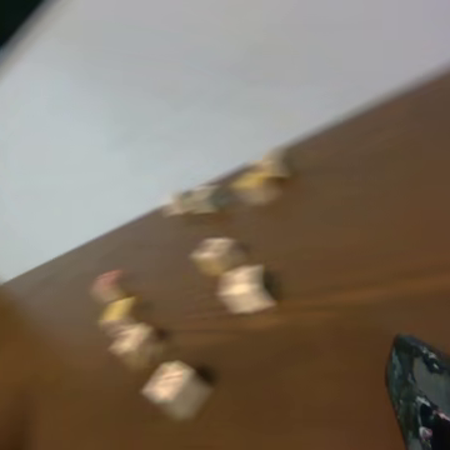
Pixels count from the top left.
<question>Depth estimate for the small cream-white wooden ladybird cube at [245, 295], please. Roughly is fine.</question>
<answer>Close to 370mm.</answer>
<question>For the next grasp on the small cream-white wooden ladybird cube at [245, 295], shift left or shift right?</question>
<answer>I'm going with right.</answer>
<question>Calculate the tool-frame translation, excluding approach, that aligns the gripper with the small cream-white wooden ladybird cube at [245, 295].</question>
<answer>Move the gripper 59mm to the right and 143mm down.</answer>
